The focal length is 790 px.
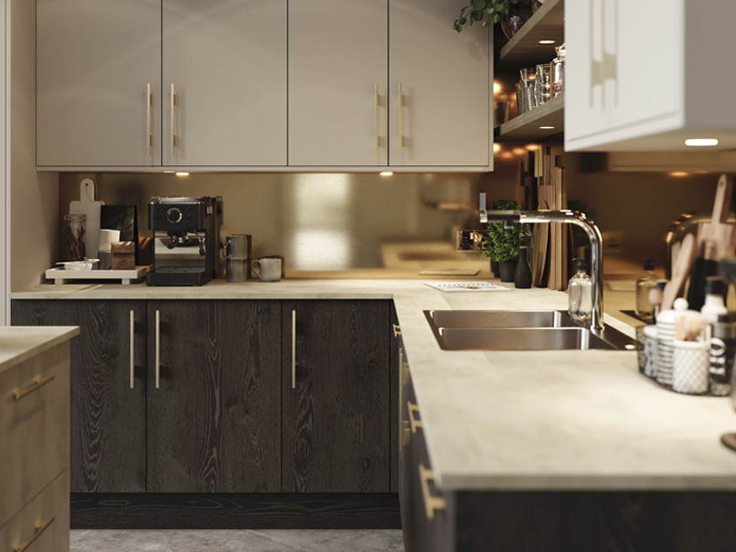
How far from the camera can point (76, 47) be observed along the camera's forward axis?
3.35 metres

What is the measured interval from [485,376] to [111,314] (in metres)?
2.03

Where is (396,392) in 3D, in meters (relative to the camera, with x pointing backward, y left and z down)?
(-3.16, -0.11, 0.47)

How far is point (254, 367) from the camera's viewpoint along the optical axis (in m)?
3.16

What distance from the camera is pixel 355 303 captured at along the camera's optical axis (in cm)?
315

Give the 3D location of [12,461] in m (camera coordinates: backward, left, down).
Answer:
(-1.87, 0.83, 0.44)

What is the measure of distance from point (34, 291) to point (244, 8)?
1.45 meters

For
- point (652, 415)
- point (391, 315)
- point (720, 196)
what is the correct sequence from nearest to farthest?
point (652, 415) < point (720, 196) < point (391, 315)

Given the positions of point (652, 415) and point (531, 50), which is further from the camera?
point (531, 50)

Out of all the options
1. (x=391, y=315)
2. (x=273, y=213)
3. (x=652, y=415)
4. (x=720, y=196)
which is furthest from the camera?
(x=273, y=213)

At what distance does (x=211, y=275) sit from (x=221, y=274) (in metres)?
0.16

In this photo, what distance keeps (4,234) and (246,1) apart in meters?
1.37

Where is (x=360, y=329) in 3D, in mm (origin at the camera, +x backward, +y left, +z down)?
(-3157, 31, 212)

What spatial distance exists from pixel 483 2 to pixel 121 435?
2264 millimetres

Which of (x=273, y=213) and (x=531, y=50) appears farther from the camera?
(x=273, y=213)

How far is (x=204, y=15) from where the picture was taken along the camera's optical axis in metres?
3.34

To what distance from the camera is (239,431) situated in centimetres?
317

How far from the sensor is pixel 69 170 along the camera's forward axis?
3394mm

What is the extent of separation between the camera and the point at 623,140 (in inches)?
57.0

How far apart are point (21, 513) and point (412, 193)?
2.31 meters

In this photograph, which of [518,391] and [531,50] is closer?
[518,391]

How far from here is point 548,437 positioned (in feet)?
3.70

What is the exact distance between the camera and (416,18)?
3.35 metres
